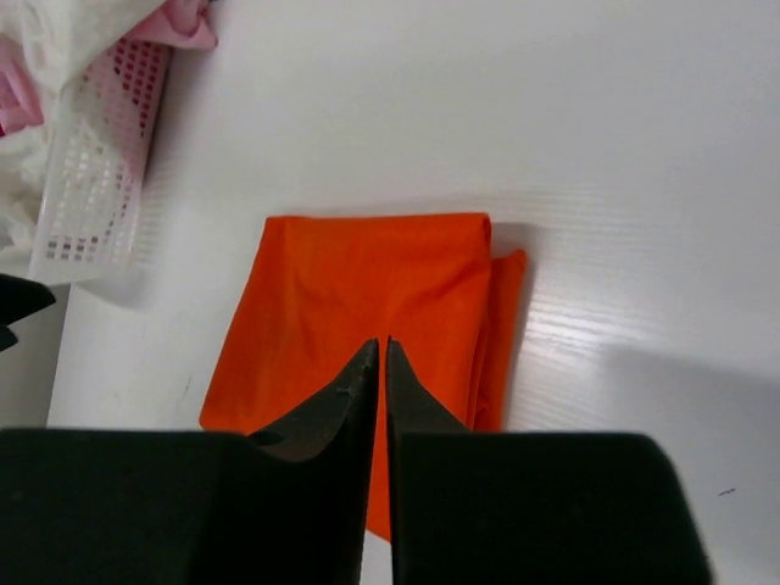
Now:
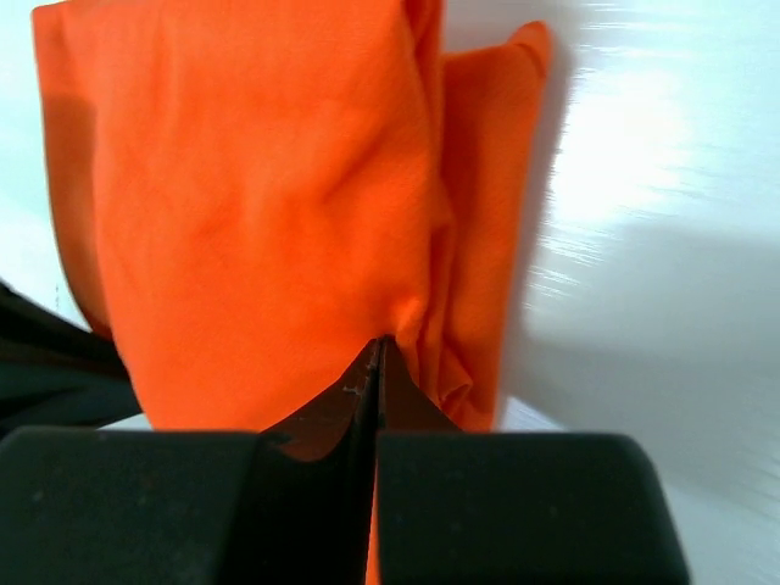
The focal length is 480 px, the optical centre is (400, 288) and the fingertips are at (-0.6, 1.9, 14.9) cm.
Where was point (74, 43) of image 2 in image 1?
[289, 234]
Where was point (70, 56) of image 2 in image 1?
[284, 240]
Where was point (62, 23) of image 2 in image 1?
[284, 225]
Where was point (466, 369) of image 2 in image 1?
[486, 401]
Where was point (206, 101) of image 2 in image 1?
[376, 261]
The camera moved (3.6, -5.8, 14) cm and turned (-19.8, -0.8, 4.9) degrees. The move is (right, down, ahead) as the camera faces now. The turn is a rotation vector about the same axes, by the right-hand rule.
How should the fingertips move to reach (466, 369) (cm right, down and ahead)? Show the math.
Match in image 1: (486, 401)
Lens distortion: small
Corrected for the turn = (486, 401) rotated by (19.8, 0.8, -4.9) degrees = (494, 225)
Parallax in y = 225 − 369 = -144 px
Pixels from centre = 225 − 288 = -63 px
Depth = (focal length × move down − pixels from centre × move ahead) / parallax = (480 × (-5.8) − (-63) × 14) / (-144) = (-2784 − (-882)) / (-144) = -1902 / (-144) = 13.2 cm
Right of the camera = (x − centre x) × depth / focal length = (466 − 400) × 13.2 / 480 = 1.8 cm
Down from the camera = (y − centre y) × depth / focal length = (369 − 288) × 13.2 / 480 = 2.2 cm
From the fingertips = (right, down, depth) − fingertips = (1.8, 2.2, 13.2) − (-0.6, 1.9, 14.9) = (2.4, 0.3, -1.7) cm
Between the fingers? maybe
